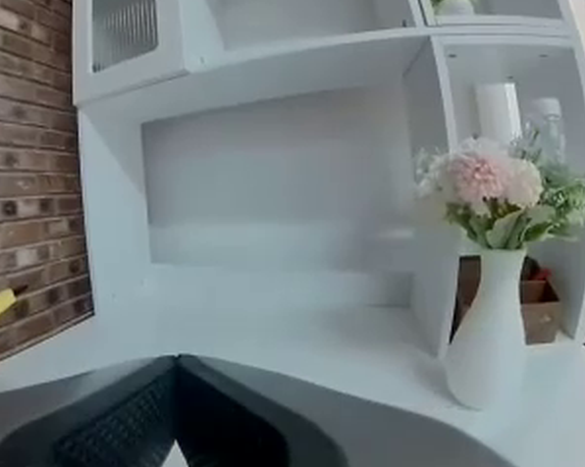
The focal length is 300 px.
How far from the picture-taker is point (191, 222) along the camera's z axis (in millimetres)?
851

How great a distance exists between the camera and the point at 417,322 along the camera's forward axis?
0.632 m

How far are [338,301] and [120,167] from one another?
0.642 metres

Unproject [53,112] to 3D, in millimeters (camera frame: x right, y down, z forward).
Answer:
(-587, -317, 547)

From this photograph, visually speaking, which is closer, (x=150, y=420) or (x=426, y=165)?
(x=150, y=420)

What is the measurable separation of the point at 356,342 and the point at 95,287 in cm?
56.8

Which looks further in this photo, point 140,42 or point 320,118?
point 320,118

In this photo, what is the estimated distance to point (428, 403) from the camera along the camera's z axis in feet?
1.264

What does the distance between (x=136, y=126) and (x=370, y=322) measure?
772 mm

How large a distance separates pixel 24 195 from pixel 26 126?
17.1 centimetres

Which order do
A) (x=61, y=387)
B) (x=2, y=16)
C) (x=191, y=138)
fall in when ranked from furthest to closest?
(x=191, y=138) > (x=2, y=16) > (x=61, y=387)

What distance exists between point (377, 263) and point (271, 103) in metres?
0.513

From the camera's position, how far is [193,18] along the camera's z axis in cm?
48.1

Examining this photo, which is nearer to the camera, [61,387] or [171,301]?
[61,387]

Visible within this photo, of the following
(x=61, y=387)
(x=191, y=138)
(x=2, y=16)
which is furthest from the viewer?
(x=191, y=138)

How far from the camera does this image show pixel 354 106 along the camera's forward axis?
2.515ft

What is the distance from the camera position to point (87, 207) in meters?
0.543

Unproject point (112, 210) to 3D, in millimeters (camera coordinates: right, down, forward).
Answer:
(-432, -53, 628)

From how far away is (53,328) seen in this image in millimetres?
570

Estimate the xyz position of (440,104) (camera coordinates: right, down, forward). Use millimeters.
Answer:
(239, -189, 449)

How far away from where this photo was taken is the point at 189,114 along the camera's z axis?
0.802 meters

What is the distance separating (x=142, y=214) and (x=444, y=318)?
0.745 meters

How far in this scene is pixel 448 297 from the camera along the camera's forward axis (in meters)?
0.483
